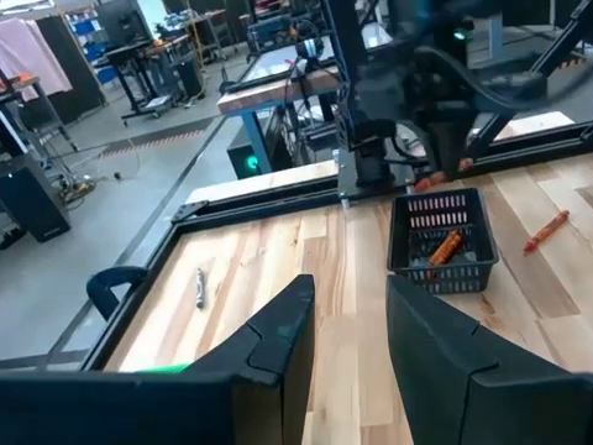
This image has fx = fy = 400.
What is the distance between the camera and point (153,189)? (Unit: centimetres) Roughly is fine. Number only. 358
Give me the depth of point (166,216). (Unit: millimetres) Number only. 3028
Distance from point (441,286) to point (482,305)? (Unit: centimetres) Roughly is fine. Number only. 5
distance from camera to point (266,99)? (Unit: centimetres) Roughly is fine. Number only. 163
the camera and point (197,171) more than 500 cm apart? Nope.
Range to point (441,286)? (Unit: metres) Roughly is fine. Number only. 0.43
